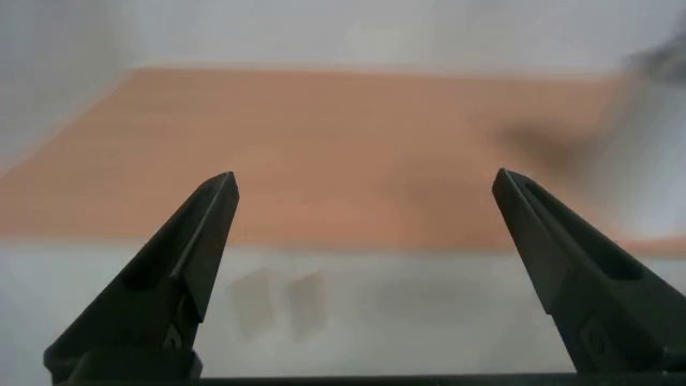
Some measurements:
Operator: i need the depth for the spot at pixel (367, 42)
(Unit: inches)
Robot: 33.3 inches.
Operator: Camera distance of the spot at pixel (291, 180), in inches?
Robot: The spot at pixel (291, 180) sits about 19.4 inches away.
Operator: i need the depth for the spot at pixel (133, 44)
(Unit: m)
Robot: Estimated at 0.786 meters.
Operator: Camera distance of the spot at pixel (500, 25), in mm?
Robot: Roughly 804 millimeters.
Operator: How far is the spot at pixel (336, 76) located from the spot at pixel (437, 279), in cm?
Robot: Straight line: 49.7 centimeters.
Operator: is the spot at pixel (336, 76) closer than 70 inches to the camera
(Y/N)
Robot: Y
